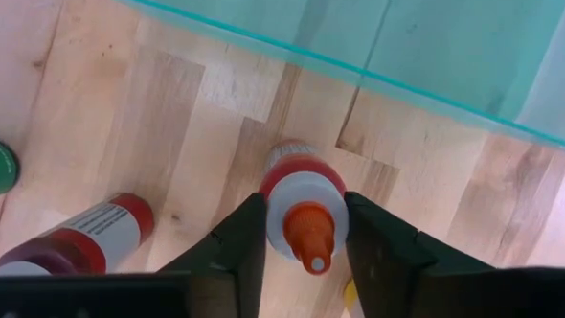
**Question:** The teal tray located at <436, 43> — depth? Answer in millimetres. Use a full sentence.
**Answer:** The teal tray located at <436, 43> appears at a camera distance of 181 millimetres.

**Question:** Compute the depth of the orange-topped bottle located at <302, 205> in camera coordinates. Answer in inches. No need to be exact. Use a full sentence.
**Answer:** From the viewpoint of this photo, the orange-topped bottle located at <302, 205> is 4 inches away.

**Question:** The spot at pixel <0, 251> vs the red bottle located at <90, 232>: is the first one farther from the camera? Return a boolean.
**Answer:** true

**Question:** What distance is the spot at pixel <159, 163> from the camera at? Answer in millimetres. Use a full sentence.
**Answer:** The camera is separated from the spot at pixel <159, 163> by 188 millimetres.

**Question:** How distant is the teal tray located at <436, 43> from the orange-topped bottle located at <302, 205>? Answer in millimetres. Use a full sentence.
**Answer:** distance from the orange-topped bottle located at <302, 205> to the teal tray located at <436, 43> is roughly 146 millimetres

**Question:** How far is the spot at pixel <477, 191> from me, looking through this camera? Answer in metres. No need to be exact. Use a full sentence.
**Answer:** The spot at pixel <477, 191> has a depth from the camera of 0.20 metres.

